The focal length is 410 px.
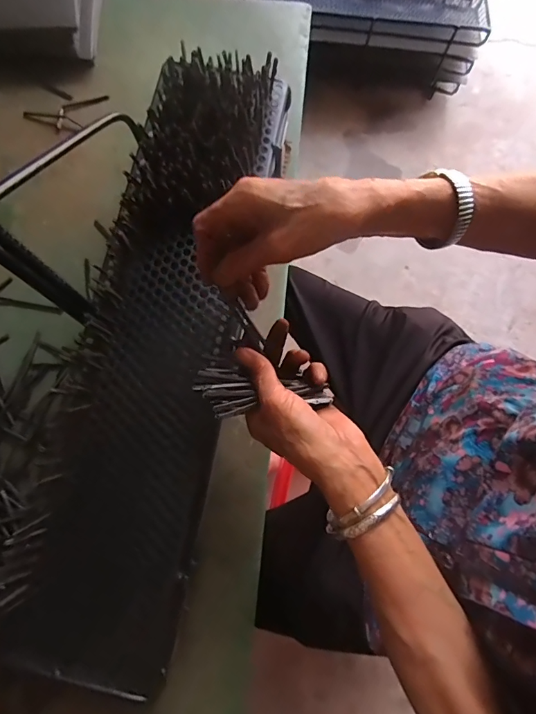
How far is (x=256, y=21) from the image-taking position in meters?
0.581

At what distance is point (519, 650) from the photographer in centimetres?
24.8

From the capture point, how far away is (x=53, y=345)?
0.464 m

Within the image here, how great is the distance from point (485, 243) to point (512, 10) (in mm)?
1662

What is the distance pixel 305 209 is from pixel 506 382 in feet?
0.949

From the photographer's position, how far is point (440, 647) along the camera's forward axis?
0.889 feet

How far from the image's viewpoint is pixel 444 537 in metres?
0.350

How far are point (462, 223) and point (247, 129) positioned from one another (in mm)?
220

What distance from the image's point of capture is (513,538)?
27.5cm

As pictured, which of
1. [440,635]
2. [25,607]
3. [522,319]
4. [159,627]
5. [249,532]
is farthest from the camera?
[522,319]

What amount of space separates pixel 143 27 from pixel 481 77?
123.7 centimetres

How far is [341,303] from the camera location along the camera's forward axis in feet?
2.058

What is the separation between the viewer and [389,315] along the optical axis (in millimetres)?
577

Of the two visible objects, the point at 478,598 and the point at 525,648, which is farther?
the point at 478,598

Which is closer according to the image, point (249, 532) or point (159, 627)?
point (159, 627)

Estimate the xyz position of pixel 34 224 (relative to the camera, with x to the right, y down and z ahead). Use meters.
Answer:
(-0.280, -0.159, 0.488)

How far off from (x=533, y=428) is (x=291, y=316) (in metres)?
0.419

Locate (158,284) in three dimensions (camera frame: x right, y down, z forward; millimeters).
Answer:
(-107, -72, 400)

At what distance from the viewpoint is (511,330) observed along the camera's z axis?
3.776 ft

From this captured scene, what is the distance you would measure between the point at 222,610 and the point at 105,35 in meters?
0.738

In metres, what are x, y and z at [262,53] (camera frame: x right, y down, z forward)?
(-0.009, -0.442, 0.590)

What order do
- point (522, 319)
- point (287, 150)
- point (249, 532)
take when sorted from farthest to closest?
point (522, 319) > point (287, 150) > point (249, 532)

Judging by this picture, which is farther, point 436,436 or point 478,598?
point 436,436
